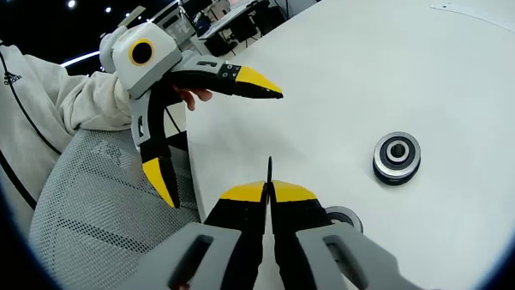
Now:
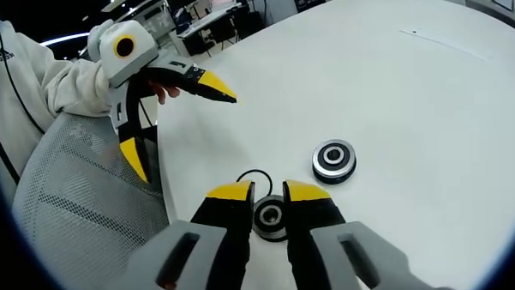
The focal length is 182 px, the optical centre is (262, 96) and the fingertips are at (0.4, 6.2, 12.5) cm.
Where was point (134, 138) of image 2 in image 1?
[157, 158]
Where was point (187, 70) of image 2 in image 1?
[219, 69]
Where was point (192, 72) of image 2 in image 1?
[226, 70]
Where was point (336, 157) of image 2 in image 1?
[401, 153]
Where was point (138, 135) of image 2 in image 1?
[162, 154]
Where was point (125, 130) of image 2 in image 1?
[148, 148]
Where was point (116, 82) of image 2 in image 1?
[136, 93]
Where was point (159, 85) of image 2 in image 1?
[187, 90]
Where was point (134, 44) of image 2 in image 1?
[153, 48]
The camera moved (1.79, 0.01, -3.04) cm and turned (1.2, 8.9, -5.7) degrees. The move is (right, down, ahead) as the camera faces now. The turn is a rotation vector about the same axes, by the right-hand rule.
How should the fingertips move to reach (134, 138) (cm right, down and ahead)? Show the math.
Same point in image 1: (157, 158)
Lens distortion: too large to triangulate
Depth by eye ≈ 14.7 cm
Right of the camera ≈ -12.9 cm
Down from the camera ≈ 4.3 cm
From the fingertips = (right, down, depth) - fingertips = (-12.9, 4.3, 14.7) - (0.4, 6.2, 12.5) = (-13.3, -1.9, 2.2) cm
Between the fingers? no
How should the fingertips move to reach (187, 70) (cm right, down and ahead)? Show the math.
Same point in image 1: (219, 69)
Lens distortion: small
Without the rotation = (219, 69) rotated by (-1.2, -8.9, 5.7) degrees = (191, 66)
Disparity in x = 191 - 187 = 4 px, too small to triangulate
Depth by eye ≈ 20.3 cm
Right of the camera ≈ -8.9 cm
Down from the camera ≈ -3.0 cm
From the fingertips = (right, down, depth) - fingertips = (-8.9, -3.0, 20.3) - (0.4, 6.2, 12.5) = (-9.3, -9.2, 7.8) cm
Between the fingers? no
